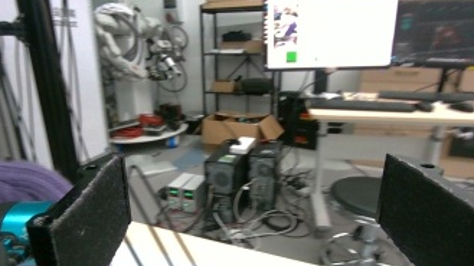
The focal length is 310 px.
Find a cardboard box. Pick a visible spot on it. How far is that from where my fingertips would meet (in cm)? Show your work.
Where the fingertips would meet: at (245, 177), depth ≈ 11.2 cm
Cardboard box: at (228, 125), depth ≈ 263.0 cm
Forward = object depth - fingertip depth = 263.0 - 11.2 = 251.8 cm
Right of the fingertips ≈ 5.7 cm
Down from the fingertips ≈ -28.4 cm
Total distance = √(forward² + right² + down²) = √(251.8² + 5.7² + (-28.4)²) = 253.5 cm
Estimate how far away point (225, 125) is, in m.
2.641
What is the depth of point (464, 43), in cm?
144.7
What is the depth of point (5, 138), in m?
1.816
